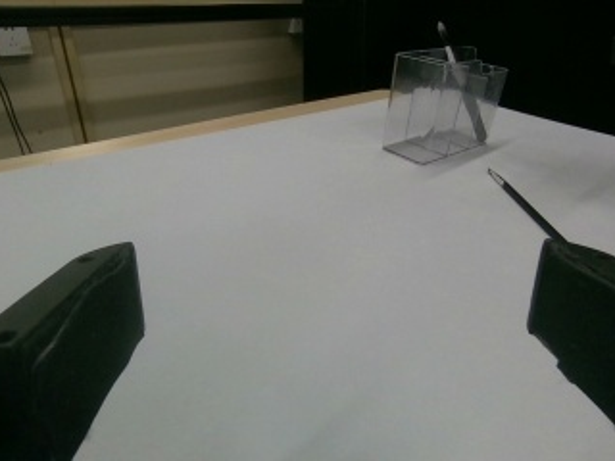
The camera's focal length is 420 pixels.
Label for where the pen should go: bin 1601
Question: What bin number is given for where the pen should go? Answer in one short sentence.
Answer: The pen should go in bin 1601.

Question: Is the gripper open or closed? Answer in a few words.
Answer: It is open.

Question: Can you see whether the spot located at (x=527, y=204) or pixel (x=283, y=358) is farther from the camera?
Answer: spot located at (x=527, y=204)

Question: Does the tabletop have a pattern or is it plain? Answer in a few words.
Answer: Plain, with no pattern.

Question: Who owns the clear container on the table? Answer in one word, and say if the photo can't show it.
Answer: Unknown

